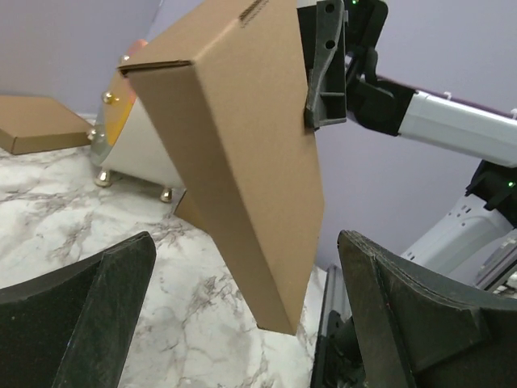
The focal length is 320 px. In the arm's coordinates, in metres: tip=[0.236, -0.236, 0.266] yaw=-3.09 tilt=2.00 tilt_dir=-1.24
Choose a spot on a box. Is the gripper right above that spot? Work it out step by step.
Box: pixel (220, 82)
Where the gripper would land: (246, 237)
Gap right in the image: about -0.042 m
Gap up in the image: about -0.013 m (as if seen from straight overhead; perspective puts the point's pixel above the landing spot)
Image right, in the arm's axes = (cos(yaw), sin(yaw)) = (cos(-3.09), sin(-3.09)) = (-0.999, -0.052)
Image up, in the arm's axes = (-sin(yaw), cos(yaw)) = (0.052, -0.999)
Move = gap right * image right + gap up * image up = -0.042 * (-0.999, -0.052) + (-0.013) * (0.052, -0.999) = (0.041, 0.015) m
Goal = tip + move = (0.236, -0.236) + (0.041, 0.015) = (0.277, -0.221) m
Length of the move = sqrt(0.041^2 + 0.015^2) = 0.044 m
Lined up (within 0.02 m)? 0.044 >= 0.02, so no
